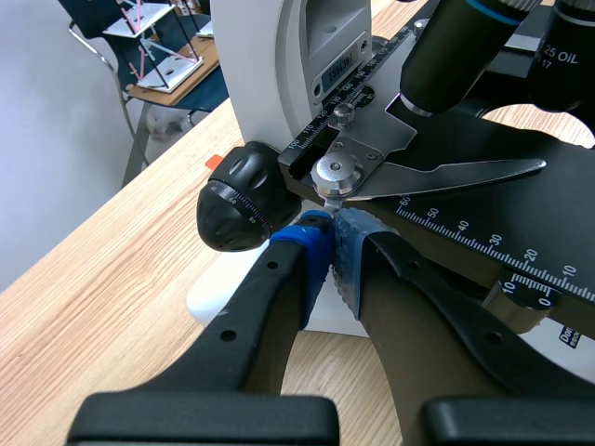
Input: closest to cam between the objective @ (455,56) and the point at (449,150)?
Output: the objective @ (455,56)
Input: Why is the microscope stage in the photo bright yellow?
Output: The microscope stage is not yellow; it is black.
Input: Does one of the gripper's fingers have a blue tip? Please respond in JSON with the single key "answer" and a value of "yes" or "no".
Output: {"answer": "yes"}
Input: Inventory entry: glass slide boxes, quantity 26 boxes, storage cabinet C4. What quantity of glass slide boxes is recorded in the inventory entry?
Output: 26 boxes
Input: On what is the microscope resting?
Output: The microscope is resting on a light wooden tabletop.
